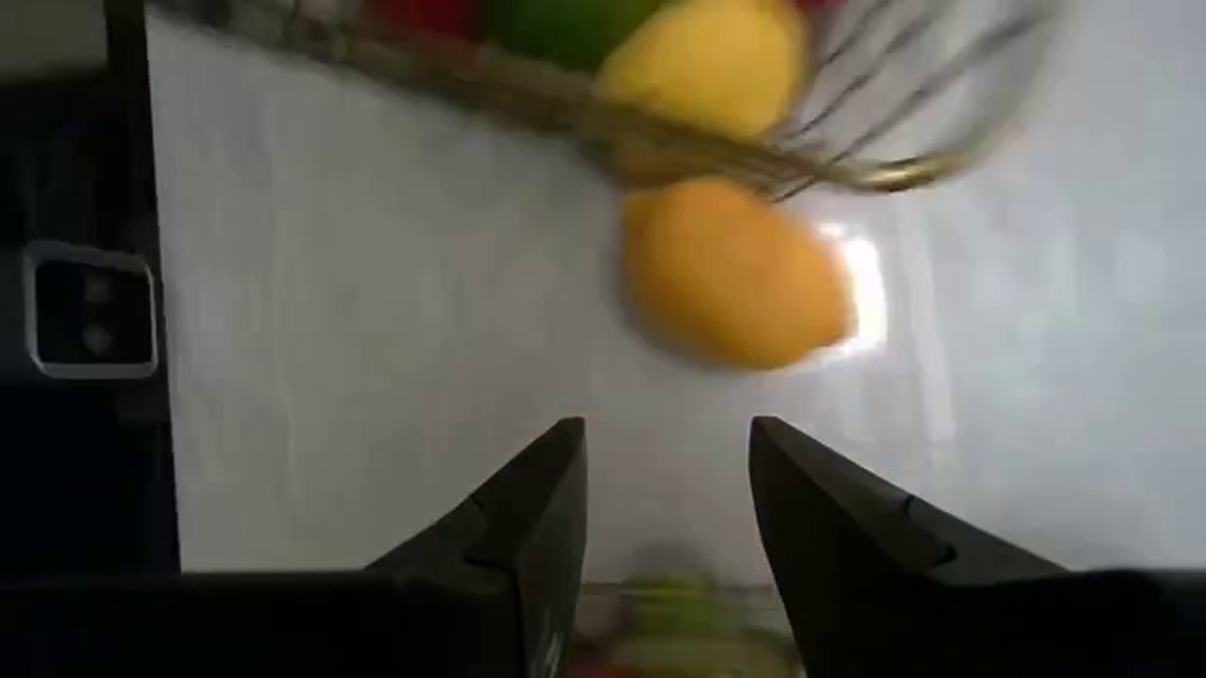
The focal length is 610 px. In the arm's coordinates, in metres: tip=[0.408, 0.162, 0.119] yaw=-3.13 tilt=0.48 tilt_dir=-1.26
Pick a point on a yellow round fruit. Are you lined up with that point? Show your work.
Yellow round fruit: at (735, 275)
Going straight down, the gripper lands at: (688, 425)
Gap right in the picture: about 0.016 m
Gap up in the picture: about 0.047 m
Picture right, in the arm's axes = (cos(yaw), sin(yaw)) = (cos(-3.13), sin(-3.13)) = (-1.000, -0.012)
Picture up, in the arm's axes = (-sin(yaw), cos(yaw)) = (0.012, -1.000)
Move = gap right * picture right + gap up * picture up = 0.016 * (-1.000, -0.012) + 0.047 * (0.012, -1.000) = (-0.015, -0.047) m
New position = tip + move = (0.408, 0.162) + (-0.015, -0.047) = (0.393, 0.115) m
Length of the move = sqrt((-0.015)^2 + (-0.047)^2) = 0.049 m
Lined up (within 0.02 m)? 0.049 >= 0.02, so no
